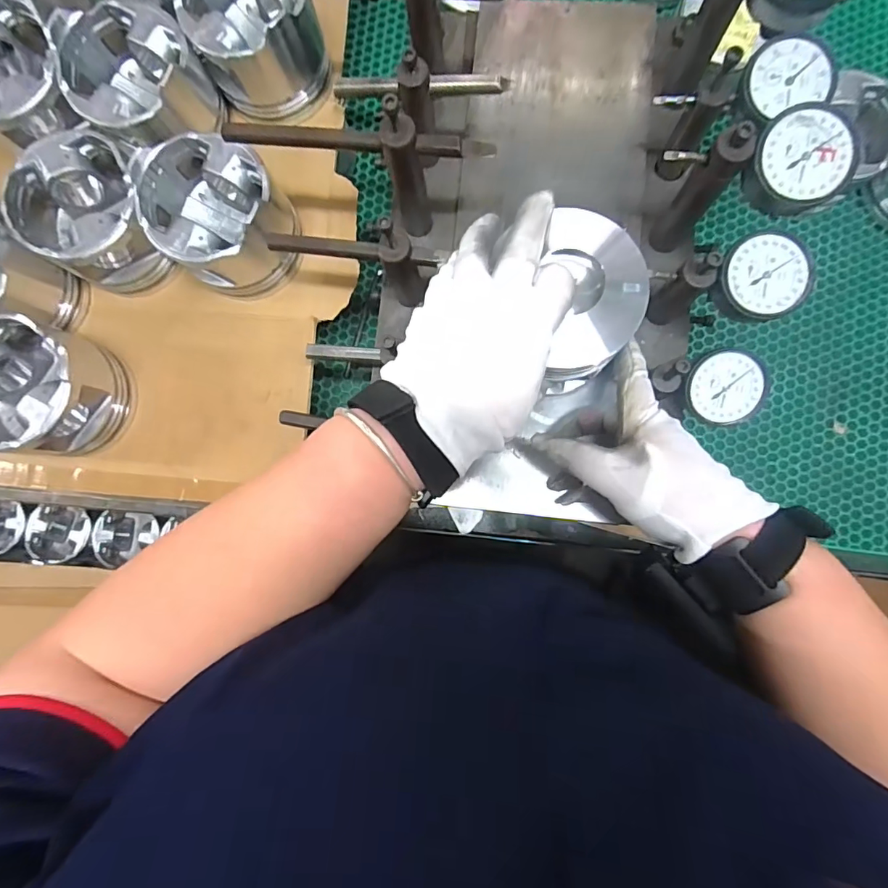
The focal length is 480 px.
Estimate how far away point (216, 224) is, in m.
0.341
